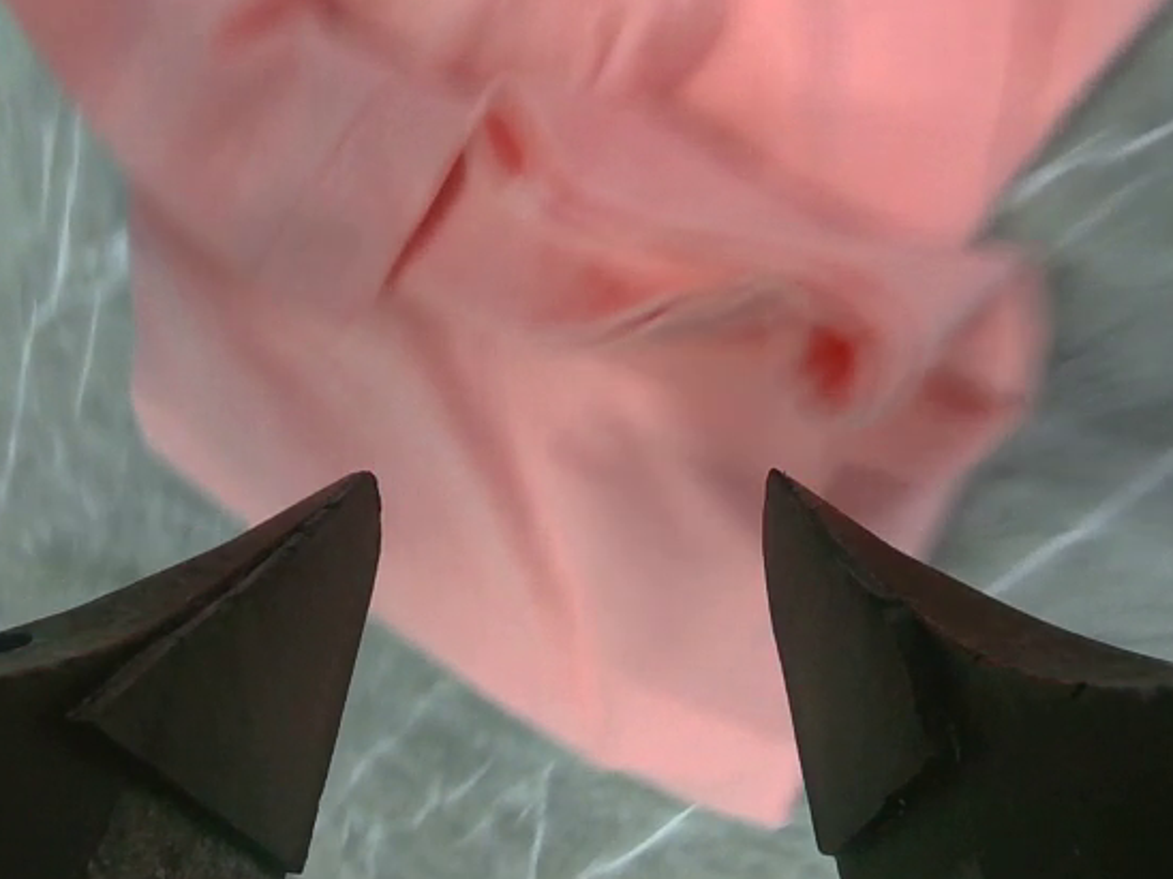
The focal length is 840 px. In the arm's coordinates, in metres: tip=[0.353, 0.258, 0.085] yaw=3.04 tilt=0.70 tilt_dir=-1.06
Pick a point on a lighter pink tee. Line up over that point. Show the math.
Lighter pink tee: at (564, 199)
Where the gripper would land: (652, 423)
Error right in the picture: about -0.016 m
Error up in the picture: about 0.048 m
Picture right, in the arm's axes = (cos(yaw), sin(yaw)) = (cos(3.04), sin(3.04)) = (-0.995, 0.101)
Picture up, in the arm's axes = (-sin(yaw), cos(yaw)) = (-0.101, -0.995)
Move = error right * picture right + error up * picture up = -0.016 * (-0.995, 0.101) + 0.048 * (-0.101, -0.995) = (0.011, -0.049) m
Goal = tip + move = (0.353, 0.258) + (0.011, -0.049) = (0.364, 0.209) m
Length of the move = sqrt(0.011^2 + (-0.049)^2) = 0.050 m
Lined up before the move (within 0.02 m)? 0.050 >= 0.02, so no
